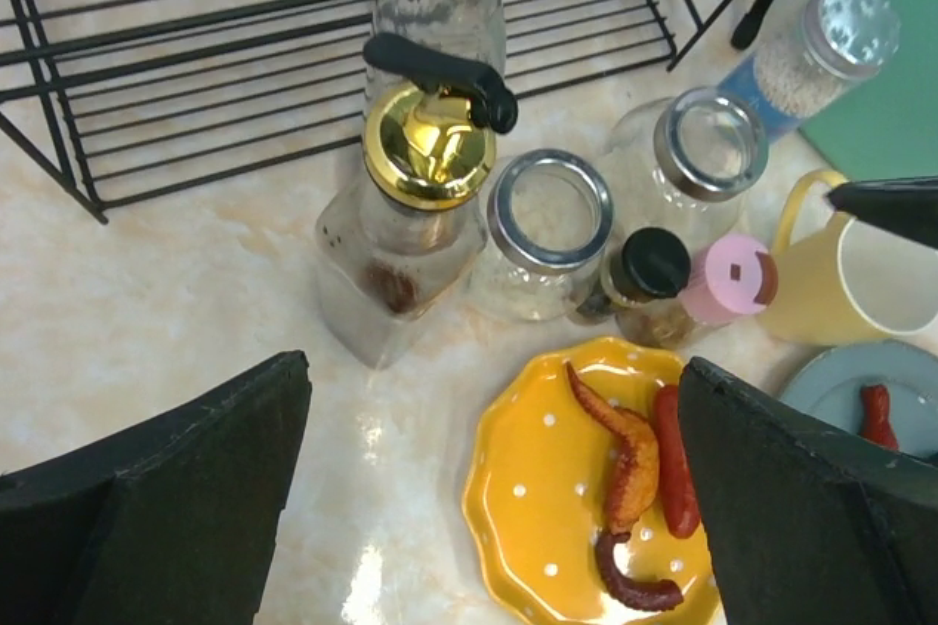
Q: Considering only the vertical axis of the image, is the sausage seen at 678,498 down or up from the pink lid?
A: down
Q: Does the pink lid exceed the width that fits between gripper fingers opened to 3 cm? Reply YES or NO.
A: YES
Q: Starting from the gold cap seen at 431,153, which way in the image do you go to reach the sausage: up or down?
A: down
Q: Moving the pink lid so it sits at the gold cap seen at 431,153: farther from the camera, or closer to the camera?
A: closer
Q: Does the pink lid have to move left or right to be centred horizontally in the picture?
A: left
